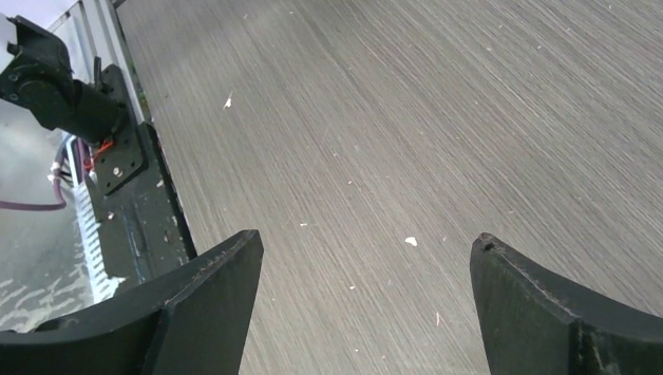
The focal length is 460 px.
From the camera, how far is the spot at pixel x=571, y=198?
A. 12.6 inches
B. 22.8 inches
A.
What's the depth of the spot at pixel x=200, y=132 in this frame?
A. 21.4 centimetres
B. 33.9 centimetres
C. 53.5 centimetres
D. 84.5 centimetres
C.
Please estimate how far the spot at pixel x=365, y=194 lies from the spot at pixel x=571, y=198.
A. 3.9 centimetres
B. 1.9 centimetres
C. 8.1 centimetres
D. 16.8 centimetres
D.
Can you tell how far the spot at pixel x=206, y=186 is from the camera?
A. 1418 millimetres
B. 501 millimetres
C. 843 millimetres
B.
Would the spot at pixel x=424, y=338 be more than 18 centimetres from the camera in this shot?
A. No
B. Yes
B.
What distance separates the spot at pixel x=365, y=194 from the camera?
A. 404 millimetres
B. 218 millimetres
A.
